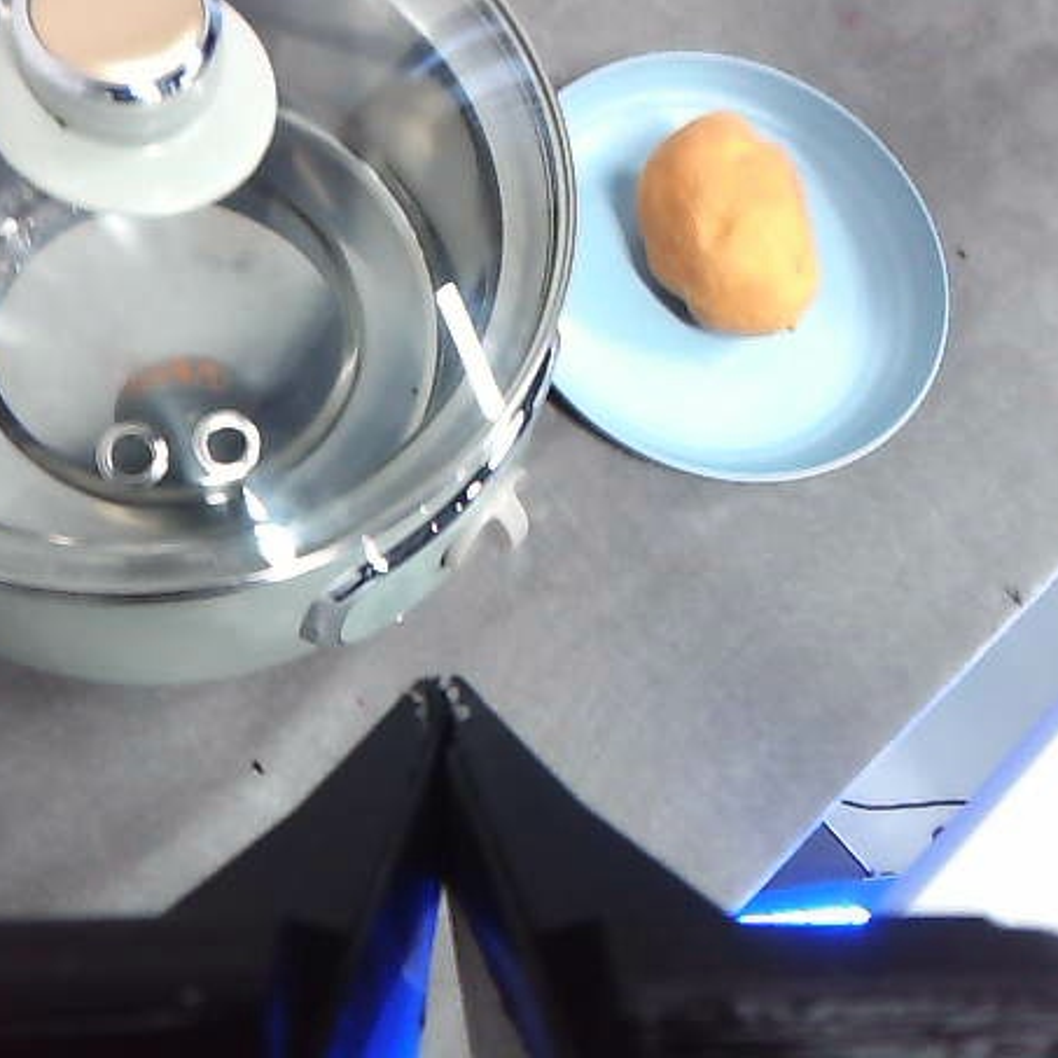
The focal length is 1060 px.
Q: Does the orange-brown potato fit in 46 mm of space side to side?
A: no
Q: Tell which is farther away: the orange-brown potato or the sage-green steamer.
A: orange-brown potato
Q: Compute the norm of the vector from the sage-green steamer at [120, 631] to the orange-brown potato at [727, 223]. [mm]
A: 281
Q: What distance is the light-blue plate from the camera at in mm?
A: 451
